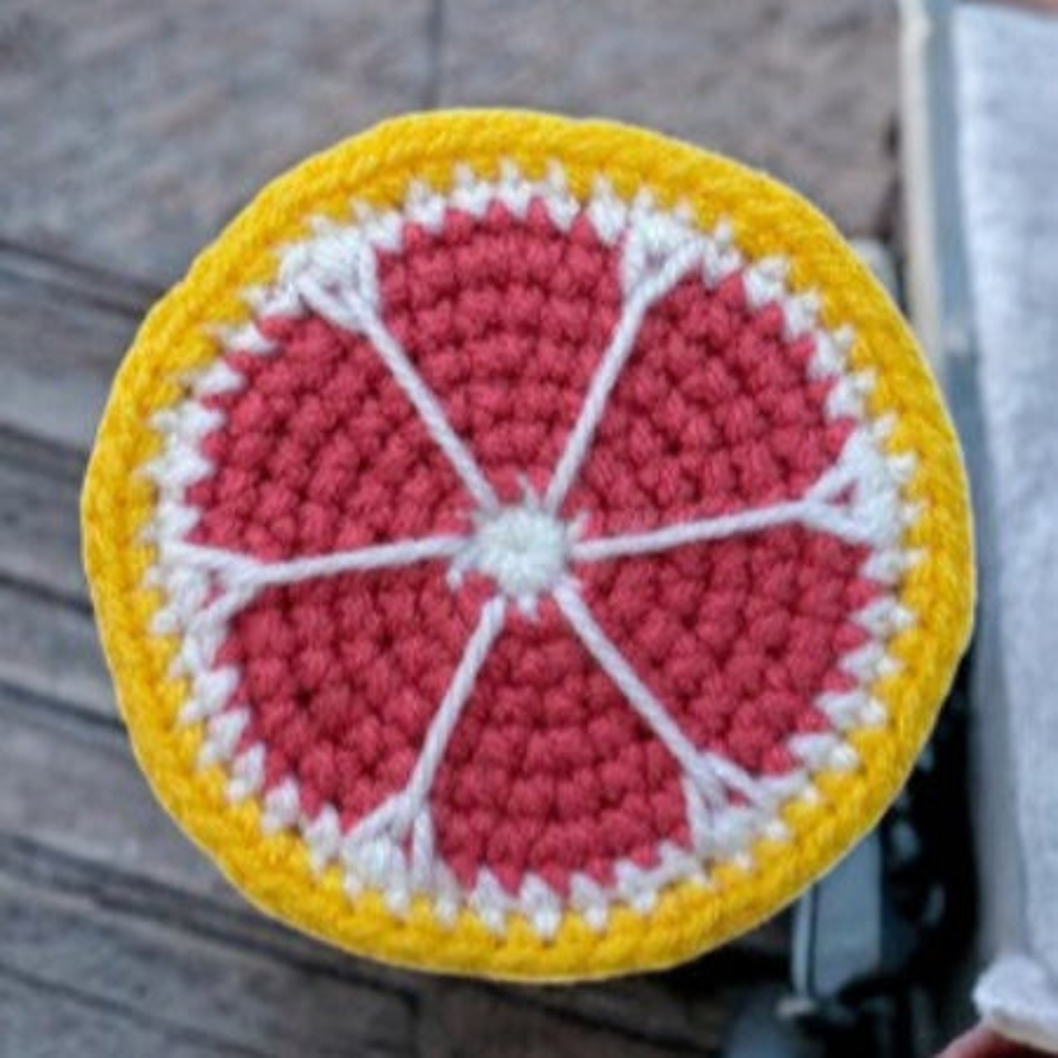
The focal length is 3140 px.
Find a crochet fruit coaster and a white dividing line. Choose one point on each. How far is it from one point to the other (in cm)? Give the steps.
Crochet fruit coaster: pixel (530, 544), depth ≈ 38.6 cm
White dividing line: pixel (725, 530), depth ≈ 38.7 cm
Gap in the image plane ≈ 2.4 cm
Depth gap = 38.7 − 38.6 = 0.1 cm
Straight-line distance = √(gap in the image plane² + depth gap²) = √(2.4² + 0.1²) = 2.4 cm
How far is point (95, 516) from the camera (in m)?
0.390
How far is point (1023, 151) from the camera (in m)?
0.509
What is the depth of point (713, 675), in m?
0.387
